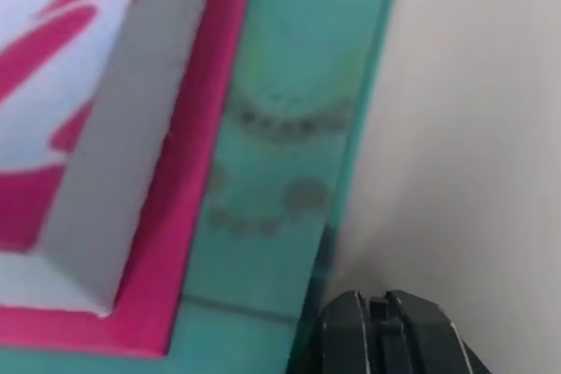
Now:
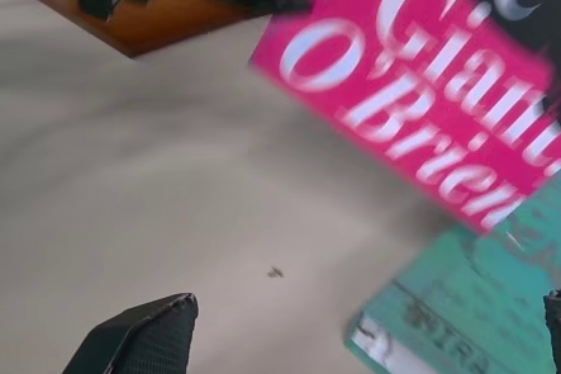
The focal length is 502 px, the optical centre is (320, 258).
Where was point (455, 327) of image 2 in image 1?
out of view
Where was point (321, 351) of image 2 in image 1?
out of view
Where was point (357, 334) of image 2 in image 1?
out of view
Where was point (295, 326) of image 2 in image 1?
out of view
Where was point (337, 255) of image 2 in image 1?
out of view
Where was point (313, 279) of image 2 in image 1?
out of view
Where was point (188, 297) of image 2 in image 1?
on the gripper
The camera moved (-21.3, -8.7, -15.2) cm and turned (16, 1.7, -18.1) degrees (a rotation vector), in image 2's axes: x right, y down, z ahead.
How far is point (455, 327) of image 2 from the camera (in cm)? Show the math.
In image 1: out of view, so can't triangulate
Depth ≈ 25.0 cm
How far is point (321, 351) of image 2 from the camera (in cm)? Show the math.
In image 1: out of view, so can't triangulate
Depth ≈ 25.1 cm
